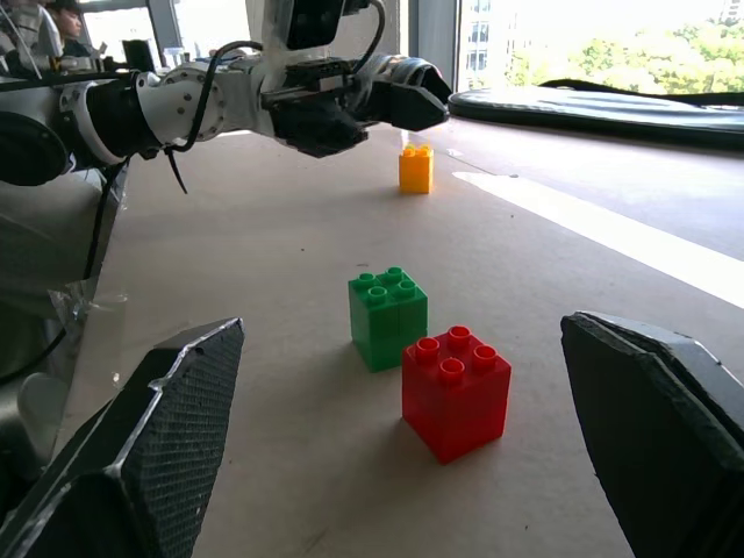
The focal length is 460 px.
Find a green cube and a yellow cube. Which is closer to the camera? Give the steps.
Green cube: at (388, 305), depth ≈ 21.5 cm
Yellow cube: at (416, 162), depth ≈ 43.3 cm
Depths: 21.5 < 43.3
Answer: green cube
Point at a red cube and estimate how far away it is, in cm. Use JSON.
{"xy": [456, 374], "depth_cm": 16.2}
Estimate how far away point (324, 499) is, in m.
0.166
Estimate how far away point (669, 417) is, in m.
0.065
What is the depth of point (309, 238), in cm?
36.5
